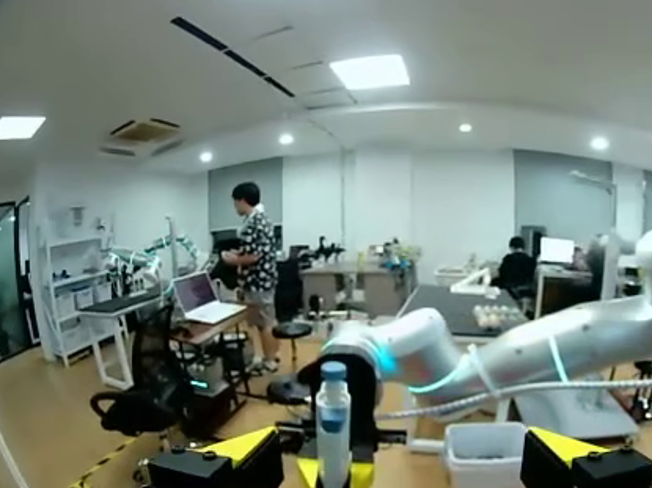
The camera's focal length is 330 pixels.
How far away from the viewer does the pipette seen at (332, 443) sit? ~20.5 centimeters.
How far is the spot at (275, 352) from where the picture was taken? ~280.9 centimeters.
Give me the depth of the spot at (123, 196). ~443.5 centimeters.
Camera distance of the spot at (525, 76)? ~228.6 centimeters.
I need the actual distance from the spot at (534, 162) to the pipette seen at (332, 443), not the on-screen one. ~535.7 centimeters.
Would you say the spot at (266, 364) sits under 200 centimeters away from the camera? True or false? False.
